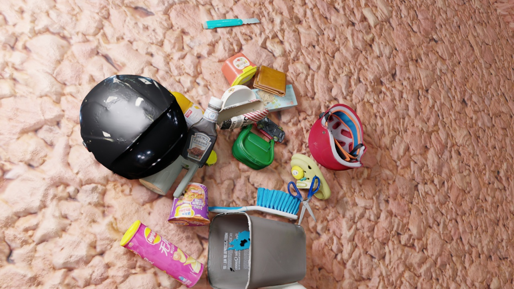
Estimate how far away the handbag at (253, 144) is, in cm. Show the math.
Opposite edges: (237, 138), (273, 160)
True size: about 13.2 cm
Apparent size = sqrt((273 - 237)^2 + (160 - 138)^2) = 42 px
Focal length: about 370 px
Distance from the camera = focal length * true size / apparent size = 370 * 13.2 / 42 = 116.3 cm
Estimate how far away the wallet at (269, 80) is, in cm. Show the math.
Opposite edges: (255, 75), (286, 85)
True size: about 10.6 cm
Apparent size = sqrt((286 - 255)^2 + (85 - 75)^2) = 33 px
Distance from the camera = focal length * true size / apparent size = 370 * 10.6 / 33 = 118.8 cm
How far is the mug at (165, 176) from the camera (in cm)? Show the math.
Opposite edges: (152, 191), (198, 165)
True size: about 13.8 cm
Apparent size = sqrt((198 - 152)^2 + (191 - 165)^2) = 53 px
Distance from the camera = focal length * true size / apparent size = 370 * 13.8 / 53 = 96.3 cm
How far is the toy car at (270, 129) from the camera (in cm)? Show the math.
Opposite edges: (256, 122), (282, 141)
True size: about 10.5 cm
Apparent size = sqrt((282 - 256)^2 + (141 - 122)^2) = 32 px
Distance from the camera = focal length * true size / apparent size = 370 * 10.5 / 32 = 121.4 cm
